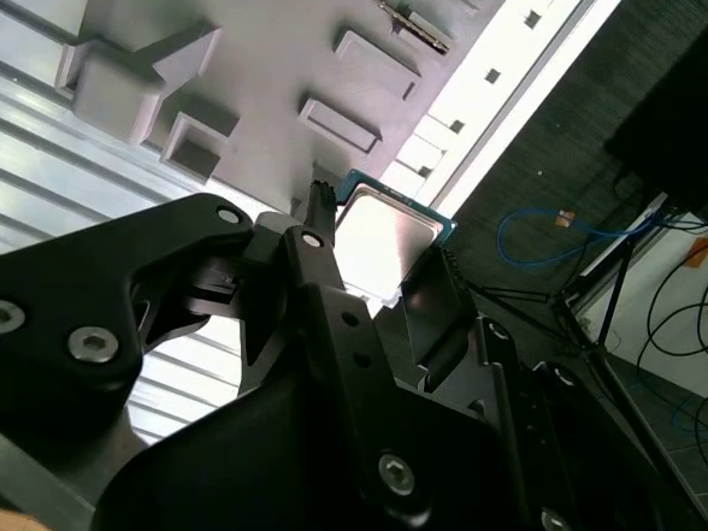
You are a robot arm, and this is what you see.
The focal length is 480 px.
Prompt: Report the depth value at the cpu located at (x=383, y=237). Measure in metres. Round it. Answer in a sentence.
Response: Looking through the camera, the cpu located at (x=383, y=237) is about 0.15 m away.

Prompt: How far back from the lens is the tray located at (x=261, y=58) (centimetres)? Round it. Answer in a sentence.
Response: The tray located at (x=261, y=58) sits 31 cm from the camera.

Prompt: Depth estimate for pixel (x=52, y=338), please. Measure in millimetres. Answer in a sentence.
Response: Measured from the camera, pixel (x=52, y=338) is 61 mm away.

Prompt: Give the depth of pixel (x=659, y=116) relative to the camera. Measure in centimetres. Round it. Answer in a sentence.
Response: From the lens, pixel (x=659, y=116) is about 115 cm away.

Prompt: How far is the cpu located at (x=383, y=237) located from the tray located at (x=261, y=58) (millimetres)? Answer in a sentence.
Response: The distance from the cpu located at (x=383, y=237) to the tray located at (x=261, y=58) is 216 mm.

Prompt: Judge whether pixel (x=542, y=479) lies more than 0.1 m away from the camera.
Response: no

